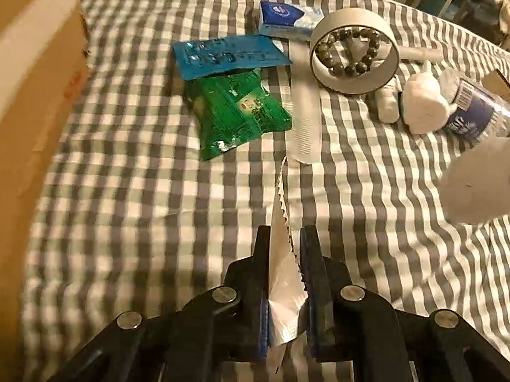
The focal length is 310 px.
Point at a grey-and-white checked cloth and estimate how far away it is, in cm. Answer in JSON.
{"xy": [139, 224], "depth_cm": 18.1}
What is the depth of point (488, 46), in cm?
42.9
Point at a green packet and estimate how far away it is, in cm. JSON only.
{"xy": [233, 109], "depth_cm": 22.5}
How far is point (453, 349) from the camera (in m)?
0.055
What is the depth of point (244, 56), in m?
0.258
